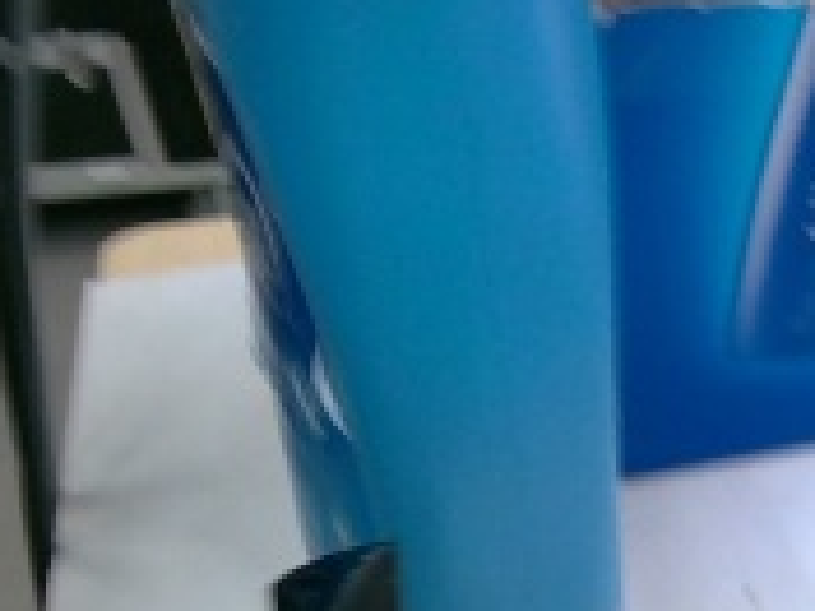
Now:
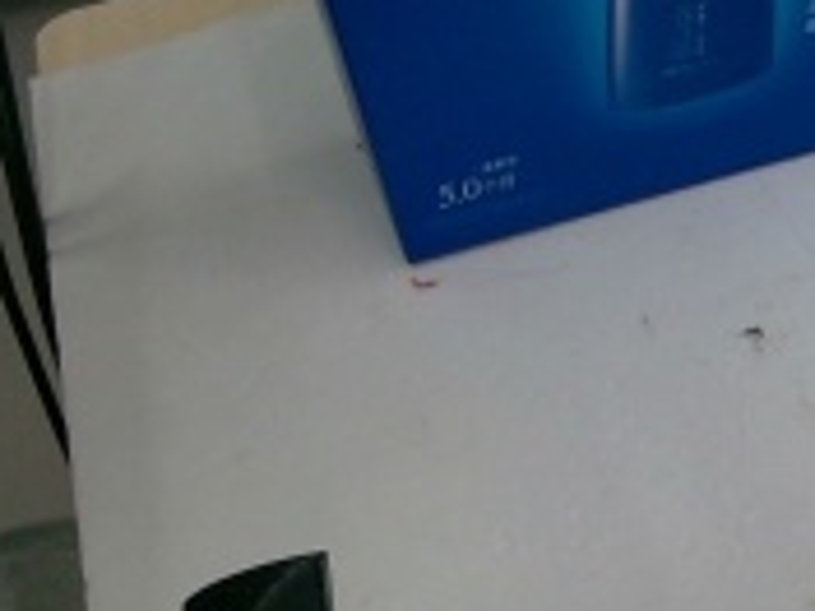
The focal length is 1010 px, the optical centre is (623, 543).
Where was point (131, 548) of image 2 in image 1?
out of view
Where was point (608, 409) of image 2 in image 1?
out of view
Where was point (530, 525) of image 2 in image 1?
out of view
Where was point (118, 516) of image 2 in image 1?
out of view
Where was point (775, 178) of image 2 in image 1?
out of view
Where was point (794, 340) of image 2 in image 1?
out of view
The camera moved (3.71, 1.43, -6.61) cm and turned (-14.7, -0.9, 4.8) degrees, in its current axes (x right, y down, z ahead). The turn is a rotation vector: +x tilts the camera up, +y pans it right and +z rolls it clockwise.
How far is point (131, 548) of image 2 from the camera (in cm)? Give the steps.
In image 1: out of view, so can't triangulate
Estimated depth ≈ 35.2 cm
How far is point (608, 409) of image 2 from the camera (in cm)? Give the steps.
In image 1: out of view, so can't triangulate
Estimated depth ≈ 37.2 cm
